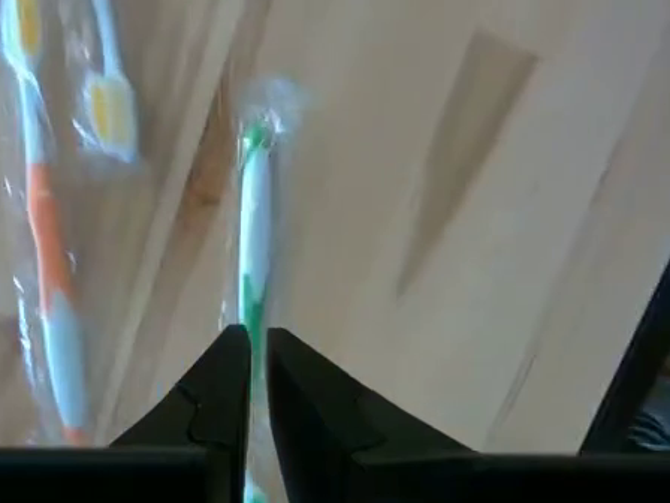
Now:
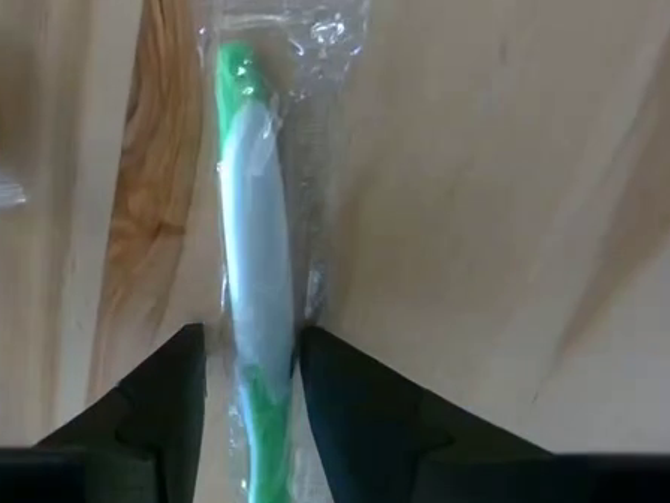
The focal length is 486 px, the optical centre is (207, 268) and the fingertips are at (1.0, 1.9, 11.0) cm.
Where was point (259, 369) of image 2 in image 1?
[249, 277]
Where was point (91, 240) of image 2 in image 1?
[170, 204]
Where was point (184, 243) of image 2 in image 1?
[218, 210]
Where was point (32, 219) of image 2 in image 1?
[143, 186]
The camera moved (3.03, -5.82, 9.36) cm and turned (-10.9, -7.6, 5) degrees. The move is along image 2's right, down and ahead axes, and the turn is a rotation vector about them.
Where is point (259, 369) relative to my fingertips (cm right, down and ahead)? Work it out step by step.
Same point in image 1: (249, 277)
Lens distortion: small
Corrected for the turn = (249, 277) rotated by (10.9, 7.6, -5) degrees = (313, 176)
Parallax in y = 176 − 369 = -193 px
Pixels from centre = 176 − 268 = -92 px
Depth = (focal length × move down − pixels from centre × move ahead) / parallax = (486 × (-5.82) − (-92) × 9.36) / (-193) = (-2828.52 − (-861.12)) / (-193) = -1967.4 / (-193) = 10.2 cm
Right of the camera = (x − centre x) × depth / focal length = (259 − 207) × 10.2 / 486 = 1.1 cm
Down from the camera = (y − centre y) × depth / focal length = (369 − 268) × 10.2 / 486 = 2.1 cm
From the fingertips = (right, down, depth) − fingertips = (1.1, 2.1, 10.2) − (1.0, 1.9, 11.0) = (0.1, 0.2, -0.8) cm
If I closed now, would that point be between the fingertips? yes
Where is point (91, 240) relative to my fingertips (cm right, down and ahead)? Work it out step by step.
Same point in image 1: (170, 204)
Lens distortion: small
Corrected for the turn = (170, 204) rotated by (10.9, 7.6, -5) degrees = (225, 107)
Parallax in x = 225 − 91 = 134 px
Pixels from centre = 225 − 207 = 18 px
Depth = (focal length × move right − pixels from centre × move ahead) / parallax = (486 × 3.03 − 18 × 9.36) / 134 = (1472.58 − 168.48) / 134 = 1304.1 / 134 = 9.7 cm
Right of the camera = (x − centre x) × depth / focal length = (91 − 207) × 9.7 / 486 = -2.3 cm
Down from the camera = (y − centre y) × depth / focal length = (240 − 268) × 9.7 / 486 = -0.6 cm
From the fingertips = (right, down, depth) − fingertips = (-2.3, -0.6, 9.7) − (1.0, 1.9, 11.0) = (-3.3, -2.5, -1.3) cm
If I closed now, would that point be between the fingertips? no
